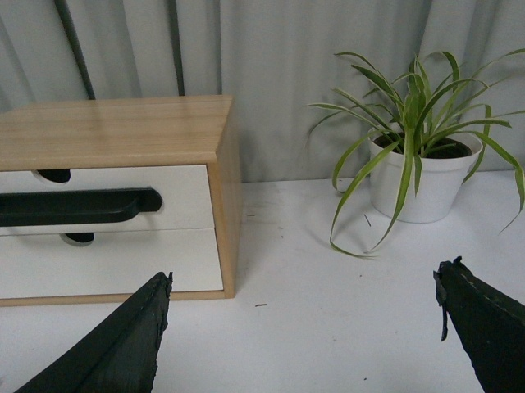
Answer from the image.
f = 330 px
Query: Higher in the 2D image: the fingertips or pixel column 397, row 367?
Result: The fingertips
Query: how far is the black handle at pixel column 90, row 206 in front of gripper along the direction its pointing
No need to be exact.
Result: 20 cm
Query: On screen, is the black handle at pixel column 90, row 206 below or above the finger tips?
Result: Above
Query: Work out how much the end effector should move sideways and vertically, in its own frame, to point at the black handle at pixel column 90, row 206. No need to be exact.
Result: Left 18 cm, then down 10 cm
